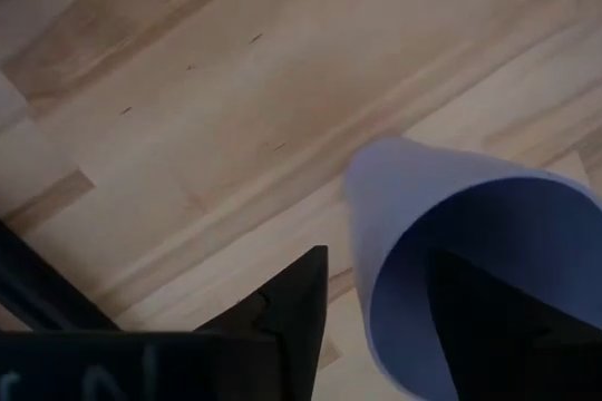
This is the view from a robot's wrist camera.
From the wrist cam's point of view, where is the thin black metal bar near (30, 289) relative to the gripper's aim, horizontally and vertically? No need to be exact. left 187 mm; down 57 mm
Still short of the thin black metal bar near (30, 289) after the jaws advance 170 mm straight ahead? no
